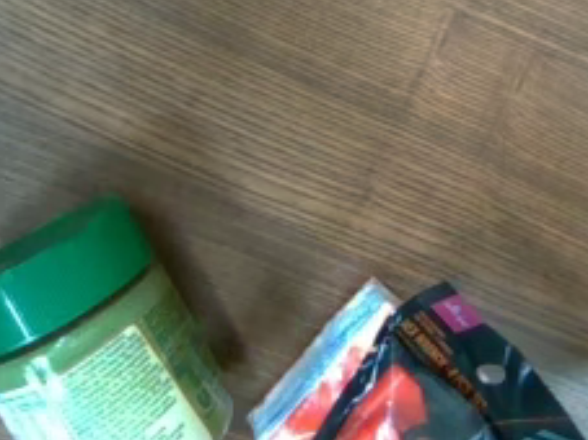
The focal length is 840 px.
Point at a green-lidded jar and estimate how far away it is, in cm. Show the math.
Location: (73, 327)
Edges: (0, 416), (184, 310)
Span in pixels = √((184 - 0)² + (416 - 310)²) = 212 px
True span ≈ 6.3 cm
Distance from the camera = focal length × true span / span in pixels = 840 × 6.3 / 212 = 25.0 cm
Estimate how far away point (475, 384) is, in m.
0.295
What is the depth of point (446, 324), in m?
0.288
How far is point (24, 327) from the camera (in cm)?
24.2
